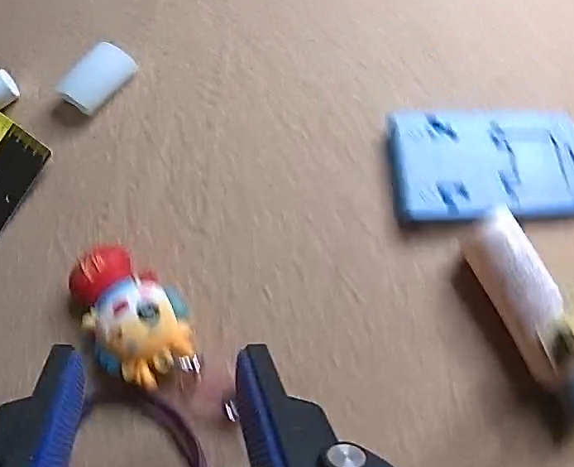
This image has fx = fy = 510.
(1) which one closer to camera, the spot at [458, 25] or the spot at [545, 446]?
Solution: The spot at [545, 446].
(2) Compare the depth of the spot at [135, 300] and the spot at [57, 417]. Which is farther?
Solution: The spot at [135, 300].
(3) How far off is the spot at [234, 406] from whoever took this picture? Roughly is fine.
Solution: Approx. 159 mm.
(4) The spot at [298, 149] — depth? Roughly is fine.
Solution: Approx. 187 mm.
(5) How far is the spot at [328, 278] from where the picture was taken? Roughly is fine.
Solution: Approx. 172 mm.
